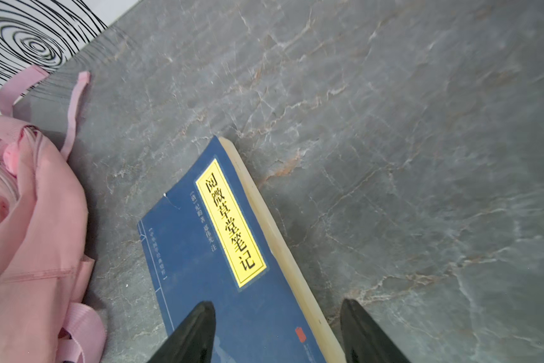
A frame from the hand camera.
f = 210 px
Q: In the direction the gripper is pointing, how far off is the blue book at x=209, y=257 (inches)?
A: 2.7 in
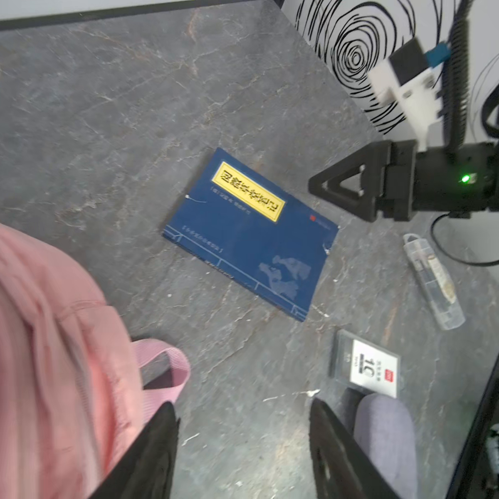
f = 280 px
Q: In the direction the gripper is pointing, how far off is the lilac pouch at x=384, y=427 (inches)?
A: 4.5 in
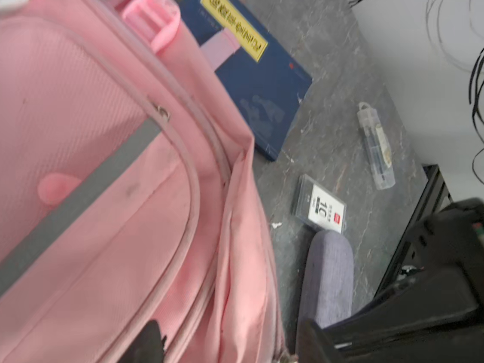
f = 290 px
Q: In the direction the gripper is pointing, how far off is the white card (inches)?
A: 9.9 in
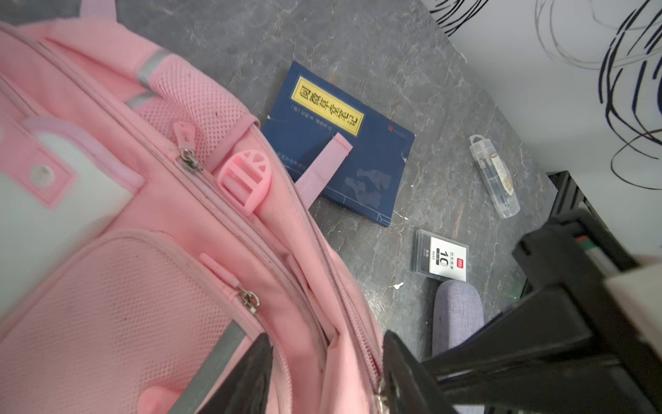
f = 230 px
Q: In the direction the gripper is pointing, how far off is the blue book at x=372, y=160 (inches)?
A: 9.2 in
